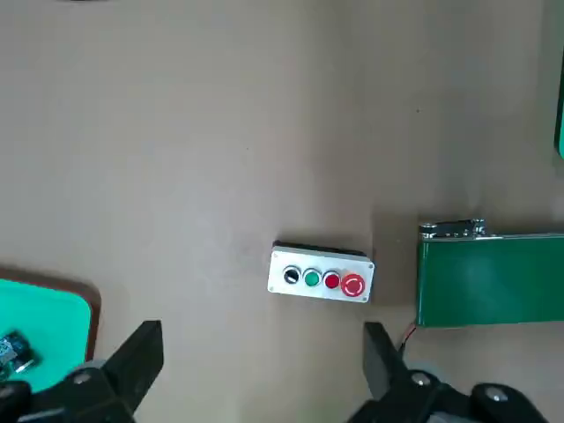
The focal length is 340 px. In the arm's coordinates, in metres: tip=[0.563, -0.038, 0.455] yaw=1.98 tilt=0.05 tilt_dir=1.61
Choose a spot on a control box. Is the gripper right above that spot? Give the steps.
Control box: pixel (306, 270)
Going straight down, the gripper lands at: (271, 207)
Gap right in the image ≈ 0.057 m
Gap up in the image ≈ -0.095 m
Image right, in the arm's axes = (cos(yaw), sin(yaw)) = (cos(1.98), sin(1.98)) = (-0.398, 0.917)
Image up, in the arm's axes = (-sin(yaw), cos(yaw)) = (-0.917, -0.398)
Move = gap right * image right + gap up * image up = 0.057 * (-0.398, 0.917) + (-0.095) * (-0.917, -0.398) = (0.064, 0.090) m
New position = tip + move = (0.563, -0.038) + (0.064, 0.090) = (0.627, 0.052) m
Length of the move = sqrt(0.064^2 + 0.090^2) = 0.110 m
Lined up (within 0.02 m)? 0.110 >= 0.02, so no
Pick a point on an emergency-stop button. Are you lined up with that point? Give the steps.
Emergency-stop button: pixel (353, 284)
Going straight down, the gripper lands at: (271, 207)
Gap right in the image ≈ 0.132 m
Gap up in the image ≈ -0.114 m
Image right, in the arm's axes = (cos(yaw), sin(yaw)) = (cos(1.98), sin(1.98)) = (-0.398, 0.917)
Image up, in the arm's axes = (-sin(yaw), cos(yaw)) = (-0.917, -0.398)
Move = gap right * image right + gap up * image up = 0.132 * (-0.398, 0.917) + (-0.114) * (-0.917, -0.398) = (0.052, 0.166) m
New position = tip + move = (0.563, -0.038) + (0.052, 0.166) = (0.615, 0.128) m
Length of the move = sqrt(0.052^2 + 0.166^2) = 0.174 m
Lined up (within 0.02 m)? 0.174 >= 0.02, so no
